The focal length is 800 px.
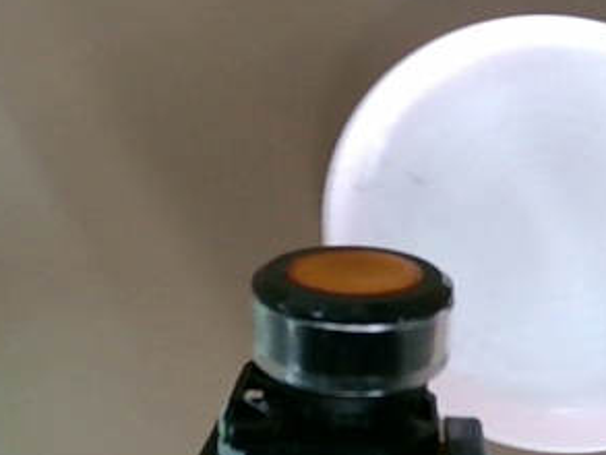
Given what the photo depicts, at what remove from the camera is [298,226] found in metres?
0.376

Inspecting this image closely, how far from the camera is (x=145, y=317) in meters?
0.431

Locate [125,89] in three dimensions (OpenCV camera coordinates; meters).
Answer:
(-0.084, -0.066, 0.391)

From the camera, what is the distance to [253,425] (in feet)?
0.473

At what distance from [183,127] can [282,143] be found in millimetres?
51

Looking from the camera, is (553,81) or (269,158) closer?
(553,81)

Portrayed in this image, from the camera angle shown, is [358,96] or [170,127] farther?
[170,127]

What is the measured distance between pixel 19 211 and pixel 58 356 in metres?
0.084

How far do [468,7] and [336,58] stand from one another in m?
0.062

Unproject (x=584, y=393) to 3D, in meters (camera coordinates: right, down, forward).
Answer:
(0.121, 0.072, 0.337)

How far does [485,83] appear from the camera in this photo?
0.314 m

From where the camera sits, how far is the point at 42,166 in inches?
16.80

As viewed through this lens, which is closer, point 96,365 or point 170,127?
point 170,127

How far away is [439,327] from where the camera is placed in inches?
5.42

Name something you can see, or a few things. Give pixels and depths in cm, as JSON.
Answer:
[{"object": "orange switch", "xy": [352, 334], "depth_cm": 13.1}, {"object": "pink plate", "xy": [567, 224], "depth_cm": 31.9}]

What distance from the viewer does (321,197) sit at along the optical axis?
1.203ft

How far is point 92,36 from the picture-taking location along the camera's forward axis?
390mm

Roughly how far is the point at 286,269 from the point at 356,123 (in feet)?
0.621
